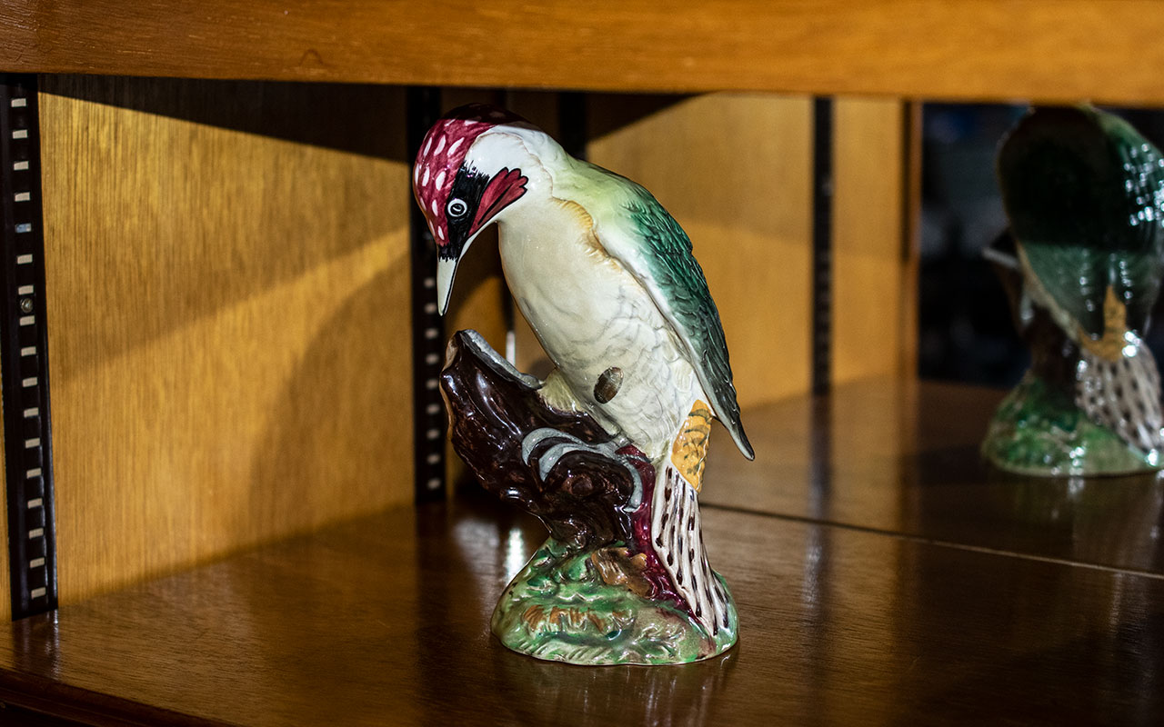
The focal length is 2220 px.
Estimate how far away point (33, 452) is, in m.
0.912
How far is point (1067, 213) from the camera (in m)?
1.123
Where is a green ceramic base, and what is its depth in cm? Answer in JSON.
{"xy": [597, 618], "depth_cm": 85.2}
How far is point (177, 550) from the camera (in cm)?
99.2
